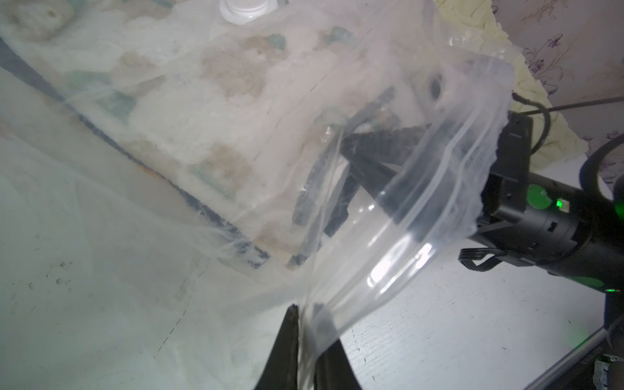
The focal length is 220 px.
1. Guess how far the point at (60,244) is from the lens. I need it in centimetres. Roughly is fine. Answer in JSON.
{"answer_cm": 22}
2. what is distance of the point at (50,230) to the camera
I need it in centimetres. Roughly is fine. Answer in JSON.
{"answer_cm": 22}
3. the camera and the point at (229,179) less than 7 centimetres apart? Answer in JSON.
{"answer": false}
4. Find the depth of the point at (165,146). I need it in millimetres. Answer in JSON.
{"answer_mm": 149}
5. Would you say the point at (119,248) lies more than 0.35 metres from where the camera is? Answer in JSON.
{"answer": false}
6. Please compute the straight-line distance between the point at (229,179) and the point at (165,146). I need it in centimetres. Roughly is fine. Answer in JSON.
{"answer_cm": 5}
